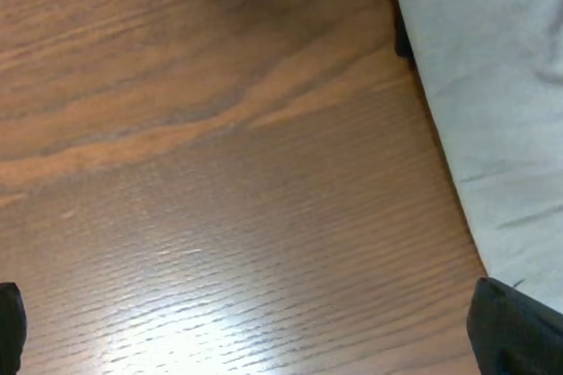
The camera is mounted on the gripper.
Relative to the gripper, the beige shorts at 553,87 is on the right.
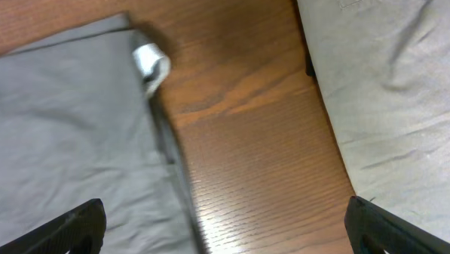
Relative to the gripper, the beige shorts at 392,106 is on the right.
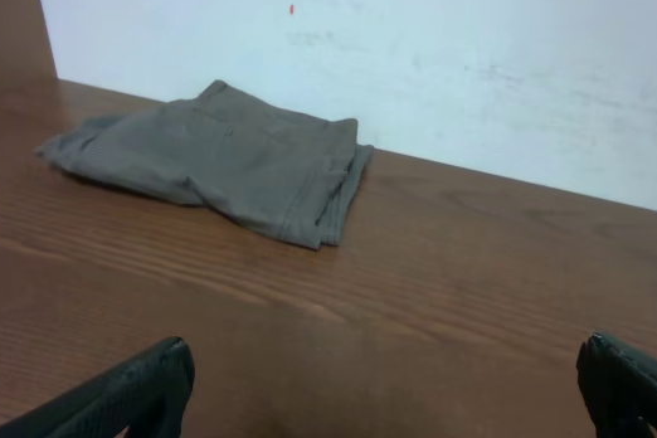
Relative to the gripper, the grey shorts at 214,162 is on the left.
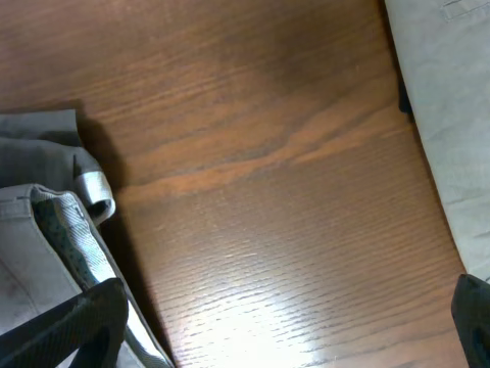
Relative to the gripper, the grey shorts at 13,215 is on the left.
